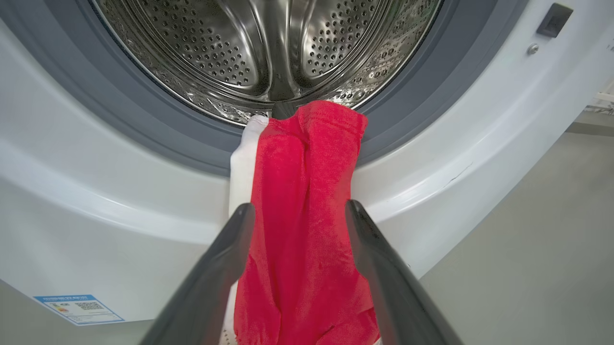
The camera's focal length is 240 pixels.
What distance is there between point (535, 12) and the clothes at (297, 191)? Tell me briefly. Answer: Looks like 8.5 inches.
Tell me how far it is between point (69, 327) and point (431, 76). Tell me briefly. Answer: ~22.3 inches
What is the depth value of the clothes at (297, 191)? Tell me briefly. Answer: Somewhere near 7.4 inches.
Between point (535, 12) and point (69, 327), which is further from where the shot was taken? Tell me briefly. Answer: Probably point (69, 327).
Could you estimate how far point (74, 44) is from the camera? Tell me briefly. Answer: Estimated at 5.0 inches.
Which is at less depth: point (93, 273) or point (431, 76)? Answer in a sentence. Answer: Point (431, 76) is closer.
